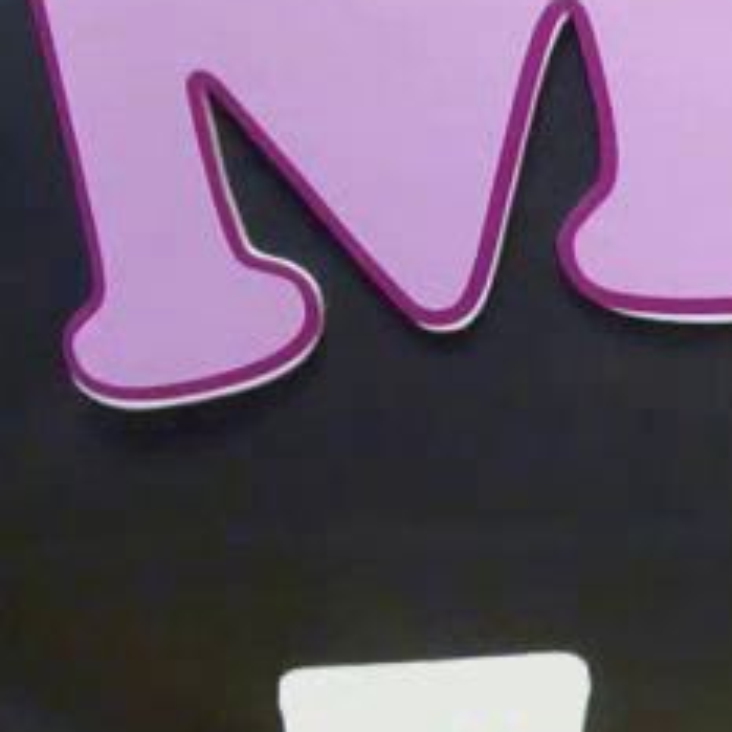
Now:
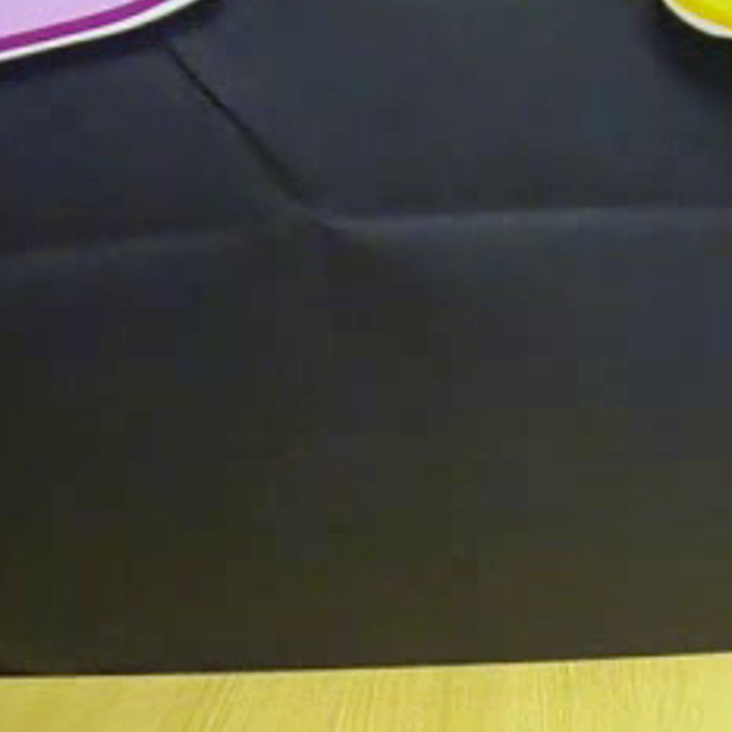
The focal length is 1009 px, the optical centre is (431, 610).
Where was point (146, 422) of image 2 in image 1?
out of view
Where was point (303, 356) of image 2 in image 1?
out of view
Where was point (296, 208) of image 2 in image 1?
out of view
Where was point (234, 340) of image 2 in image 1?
out of view
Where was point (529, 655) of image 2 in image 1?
out of view
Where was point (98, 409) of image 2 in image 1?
out of view
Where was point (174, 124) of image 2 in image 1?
out of view
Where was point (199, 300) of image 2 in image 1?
out of view
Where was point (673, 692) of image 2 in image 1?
out of view
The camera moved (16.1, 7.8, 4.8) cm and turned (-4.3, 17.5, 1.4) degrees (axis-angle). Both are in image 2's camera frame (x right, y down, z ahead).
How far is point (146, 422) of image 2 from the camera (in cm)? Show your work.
Match in image 1: out of view, so can't triangulate
Depth by eye ≈ 38.9 cm
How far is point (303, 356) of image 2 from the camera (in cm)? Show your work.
Match in image 1: out of view, so can't triangulate
Depth by eye ≈ 36.8 cm
